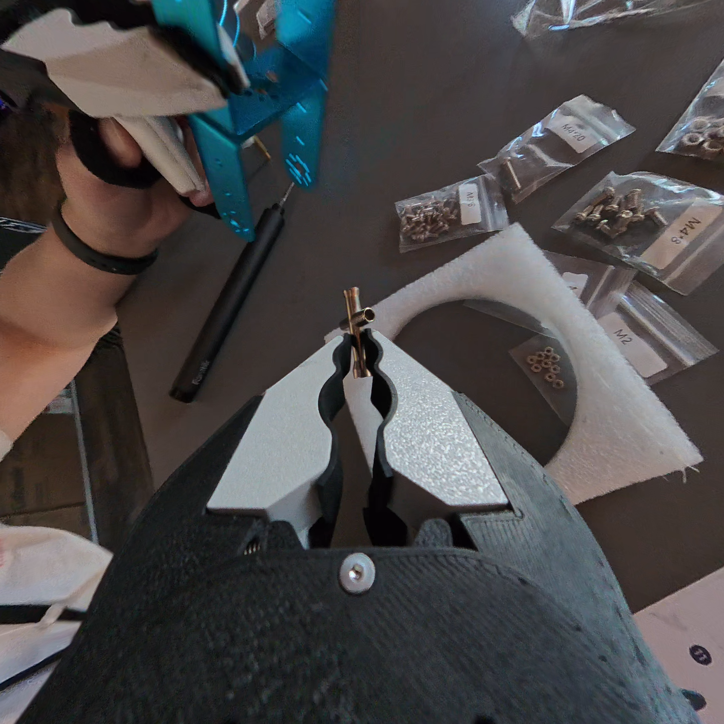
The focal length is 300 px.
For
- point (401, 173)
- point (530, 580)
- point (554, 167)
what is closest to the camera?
point (530, 580)

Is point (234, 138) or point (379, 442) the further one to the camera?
point (234, 138)

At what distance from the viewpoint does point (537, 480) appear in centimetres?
6.9

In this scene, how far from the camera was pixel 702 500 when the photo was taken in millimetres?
110

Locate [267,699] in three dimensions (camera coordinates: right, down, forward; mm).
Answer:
(-12, 43, 38)

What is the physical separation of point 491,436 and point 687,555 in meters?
0.099

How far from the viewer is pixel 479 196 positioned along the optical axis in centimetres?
17.3

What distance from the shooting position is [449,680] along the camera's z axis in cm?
4.0

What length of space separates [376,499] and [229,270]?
0.674 feet

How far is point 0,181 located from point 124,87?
285.13 inches

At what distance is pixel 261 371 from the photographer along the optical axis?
0.206 metres

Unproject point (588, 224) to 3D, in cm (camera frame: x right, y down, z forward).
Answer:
(11.0, -6.6, 14.7)

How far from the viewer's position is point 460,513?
0.063 metres

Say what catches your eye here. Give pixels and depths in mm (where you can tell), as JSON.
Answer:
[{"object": "slim black pen-shaped screwdriver", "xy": [231, 301], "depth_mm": 216}, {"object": "small brass cross-shaped socket wrench", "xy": [357, 329]}, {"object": "round cut-out", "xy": [611, 423], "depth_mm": 118}, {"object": "dark brown table", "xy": [411, 117], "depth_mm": 211}]

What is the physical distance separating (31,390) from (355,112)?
1.352ft

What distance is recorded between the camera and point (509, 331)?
0.150 metres

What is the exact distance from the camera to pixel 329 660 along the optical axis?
0.041 m

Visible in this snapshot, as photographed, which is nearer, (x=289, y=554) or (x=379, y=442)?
(x=289, y=554)
